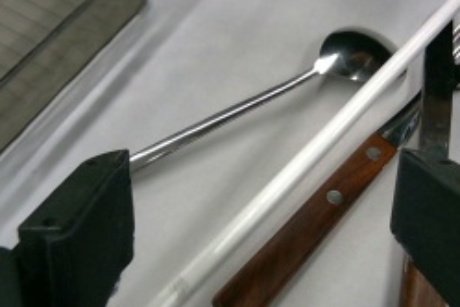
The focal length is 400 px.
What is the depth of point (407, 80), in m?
0.196
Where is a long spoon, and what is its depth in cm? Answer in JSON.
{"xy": [257, 98], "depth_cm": 18.6}
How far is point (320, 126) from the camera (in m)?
0.186
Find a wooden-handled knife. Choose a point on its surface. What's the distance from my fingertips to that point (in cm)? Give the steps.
Where the fingertips would meet: pixel (266, 173), depth ≈ 11.4 cm
Wooden-handled knife: pixel (303, 230), depth ≈ 15.3 cm
Ahead = object depth − fingertip depth = 15.3 − 11.4 = 3.9 cm
Right of the fingertips ≈ 1.8 cm
Down from the fingertips ≈ 2.4 cm
Total distance = √(ahead² + right² + down²) = √(3.9² + 1.8² + 2.4²) = 4.9 cm
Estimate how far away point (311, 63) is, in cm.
20.2
